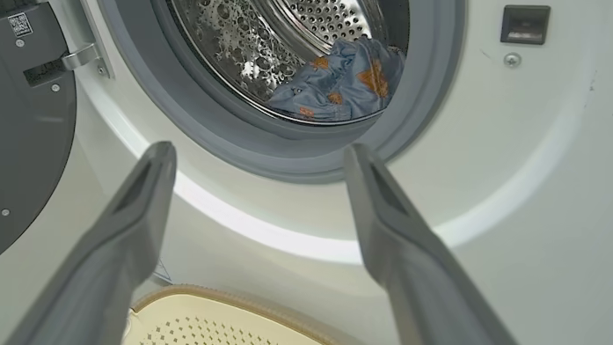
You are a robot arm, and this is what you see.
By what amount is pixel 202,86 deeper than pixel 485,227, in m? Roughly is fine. approx. 0.14 meters
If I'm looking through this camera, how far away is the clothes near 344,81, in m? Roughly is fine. approx. 0.46 meters
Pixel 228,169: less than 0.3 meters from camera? no
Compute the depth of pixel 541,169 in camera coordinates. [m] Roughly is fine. approx. 0.26 meters
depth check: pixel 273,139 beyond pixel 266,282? no
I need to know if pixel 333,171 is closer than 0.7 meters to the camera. yes
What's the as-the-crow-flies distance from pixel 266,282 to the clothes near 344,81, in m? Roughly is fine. approx. 0.23 meters
